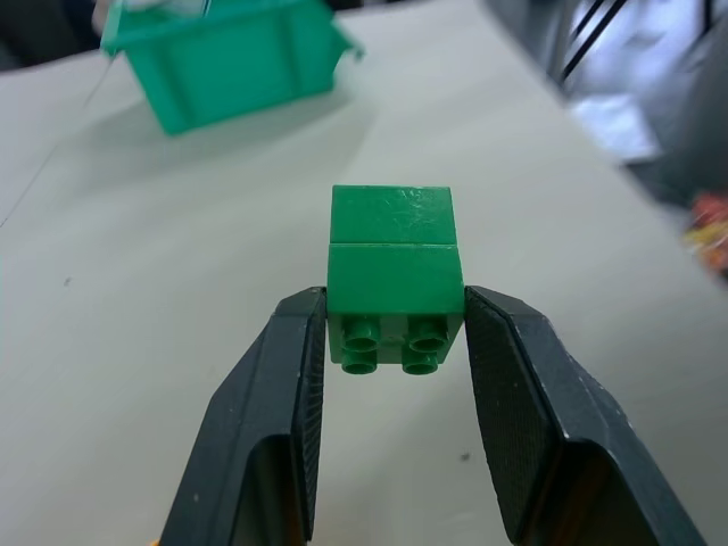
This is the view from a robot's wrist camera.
Give the range difference of pixel x=19, y=201 relative to pixel x=441, y=303. [m] Return JSON.
Answer:
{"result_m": 0.245}
distance camera pixel x=292, y=516
[m] Return JSON.
Answer:
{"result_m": 0.063}
Measure how far pixel x=19, y=201 and pixel x=217, y=413 are from each other. [m] Return JSON.
Answer:
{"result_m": 0.377}
What distance separates pixel x=490, y=314 from the camera in m? Return JSON.
Answer:
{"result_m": 0.080}
Nearer to camera: pixel x=346, y=314, or pixel x=217, y=413? Return JSON.
Answer:
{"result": "pixel x=217, y=413"}
So is the brick at pixel x=395, y=276 further from the camera than 0.039 m, would you say? Return JSON.
Answer:
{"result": true}
Depth of pixel x=248, y=369 from the viewer in m? Return JSON.
Answer:
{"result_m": 0.067}
Tell me how far it is between the brick at pixel x=395, y=276 and pixel x=490, y=314. [m] Return JSON.
Answer:
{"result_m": 0.024}
